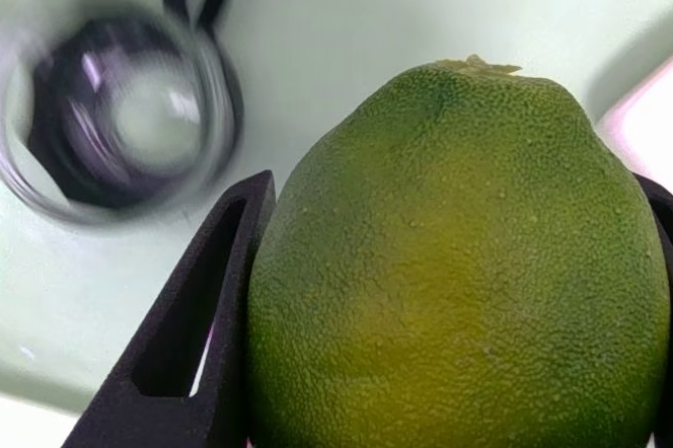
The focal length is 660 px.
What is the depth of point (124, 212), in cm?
23.3
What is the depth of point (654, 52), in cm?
23.5
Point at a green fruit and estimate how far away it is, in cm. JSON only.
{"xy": [454, 355], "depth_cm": 7.9}
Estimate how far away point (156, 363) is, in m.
0.089
